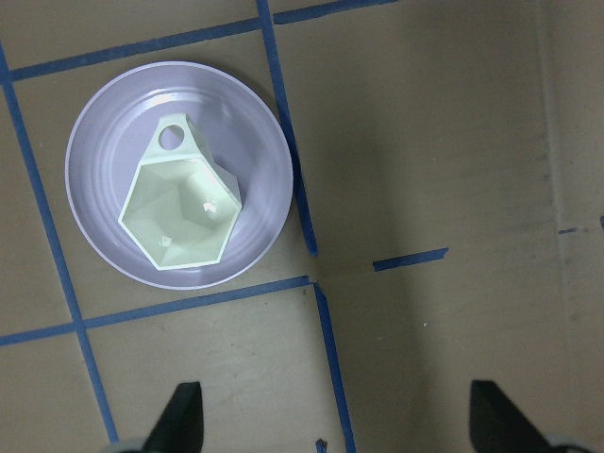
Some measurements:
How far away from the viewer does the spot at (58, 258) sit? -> around 42.1 cm
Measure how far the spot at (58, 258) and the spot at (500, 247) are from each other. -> around 42.9 cm
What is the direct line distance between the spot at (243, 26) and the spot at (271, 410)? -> around 37.3 cm
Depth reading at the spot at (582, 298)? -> around 43.6 cm
